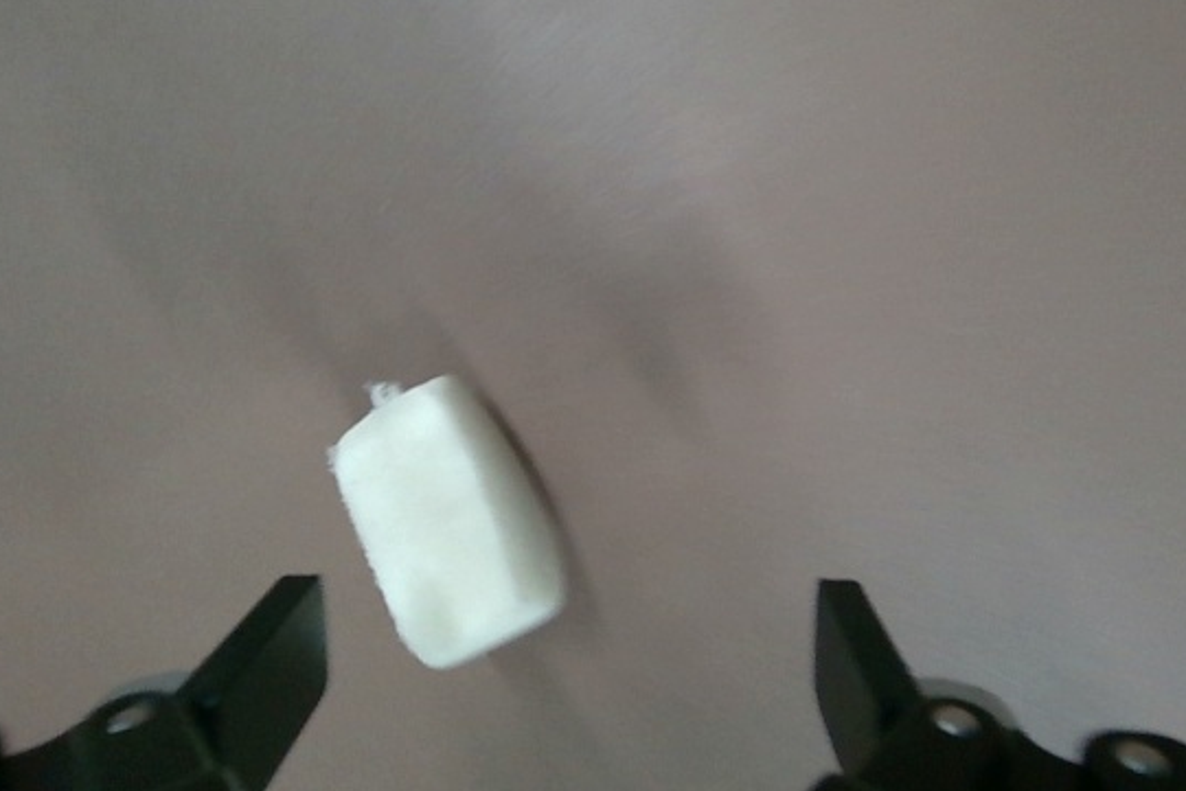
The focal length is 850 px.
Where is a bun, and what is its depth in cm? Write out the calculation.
Location: (448, 520)
Opposite edges: (398, 389), (504, 644)
Size in the image = √((504 − 398)² + (644 − 389)²) = 276 px
Real size ≈ 6.7 cm
Distance = focal length × real size ÷ size in the image = 850 × 6.7 ÷ 276 = 20.6 cm
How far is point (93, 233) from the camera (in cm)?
24.6
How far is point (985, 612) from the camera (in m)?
0.221
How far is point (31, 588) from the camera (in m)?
0.249
